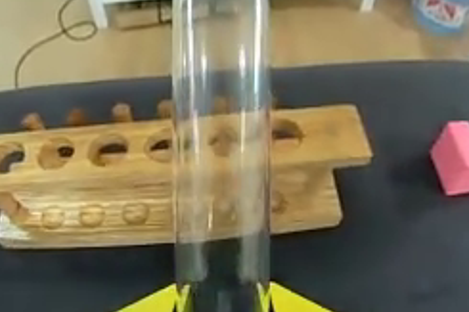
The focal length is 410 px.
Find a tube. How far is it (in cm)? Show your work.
Pixel: (219, 58)
Endpoints: (175, 194), (268, 194)
Apparent size = 268 − 175 = 93 px
Actual size ≈ 2.2 cm
Depth = focal length × actual size ÷ apparent size = 410 × 2.2 ÷ 93 = 9.7 cm
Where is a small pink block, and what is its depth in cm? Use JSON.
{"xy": [458, 154], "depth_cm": 26.0}
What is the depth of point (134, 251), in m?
0.258
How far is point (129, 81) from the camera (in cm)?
34.8
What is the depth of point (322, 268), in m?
0.250
